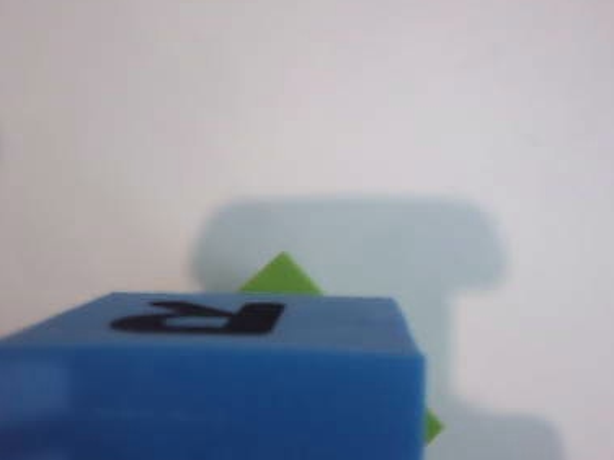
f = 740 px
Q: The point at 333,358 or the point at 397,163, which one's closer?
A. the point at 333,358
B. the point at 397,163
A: A
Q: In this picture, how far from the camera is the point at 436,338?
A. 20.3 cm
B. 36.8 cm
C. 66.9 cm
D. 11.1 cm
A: A
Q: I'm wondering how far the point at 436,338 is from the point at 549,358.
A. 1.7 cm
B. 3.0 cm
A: B
